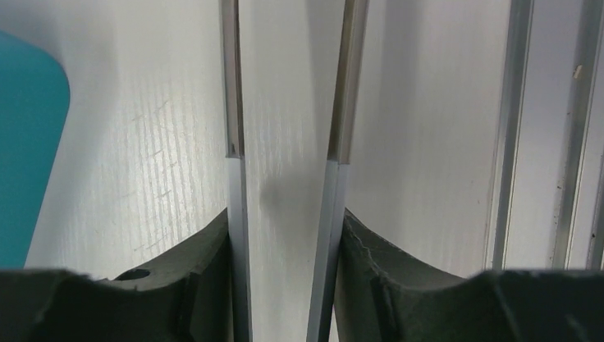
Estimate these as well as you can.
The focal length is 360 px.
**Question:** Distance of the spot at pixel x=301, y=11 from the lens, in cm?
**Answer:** 15.0

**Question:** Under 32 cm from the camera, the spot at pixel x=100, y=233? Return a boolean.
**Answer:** true

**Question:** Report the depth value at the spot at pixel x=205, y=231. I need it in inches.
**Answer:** 4.1

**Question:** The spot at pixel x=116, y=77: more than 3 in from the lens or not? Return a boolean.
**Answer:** true

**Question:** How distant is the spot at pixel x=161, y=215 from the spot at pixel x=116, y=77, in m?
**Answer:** 0.068

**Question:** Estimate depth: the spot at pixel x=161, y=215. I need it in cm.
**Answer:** 17.2

